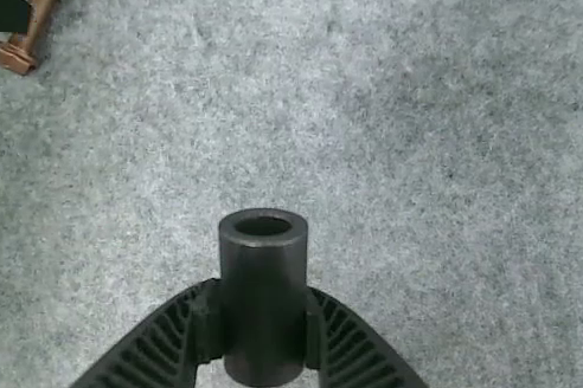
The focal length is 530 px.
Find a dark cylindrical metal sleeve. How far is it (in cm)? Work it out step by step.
Location: (266, 276)
Edges: (263, 208), (266, 386)
Apparent size = sqrt((266 - 263)^2 + (386 - 208)^2) = 178 px
Actual size ≈ 4.2 cm
Depth = focal length * actual size / apparent size = 530 * 4.2 / 178 = 12.5 cm
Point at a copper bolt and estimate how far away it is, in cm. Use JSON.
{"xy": [15, 57], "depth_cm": 23.1}
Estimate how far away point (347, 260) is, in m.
0.234
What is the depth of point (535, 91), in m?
0.225
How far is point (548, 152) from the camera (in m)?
0.225
